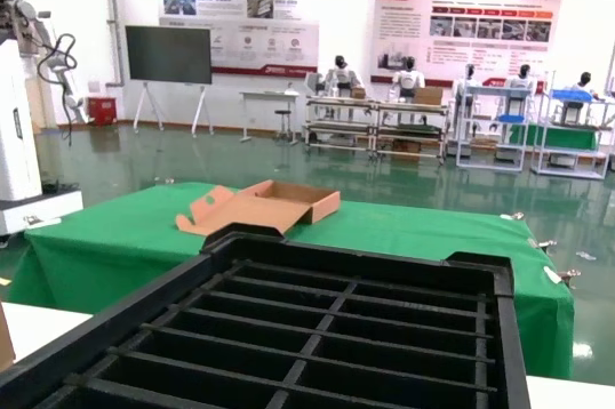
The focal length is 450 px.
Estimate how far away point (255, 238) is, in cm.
53.0
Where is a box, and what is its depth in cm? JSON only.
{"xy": [270, 203], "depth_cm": 122.3}
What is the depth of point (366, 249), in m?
1.057
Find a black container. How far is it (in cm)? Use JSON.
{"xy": [367, 375], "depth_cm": 33.8}
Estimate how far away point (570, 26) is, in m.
5.215
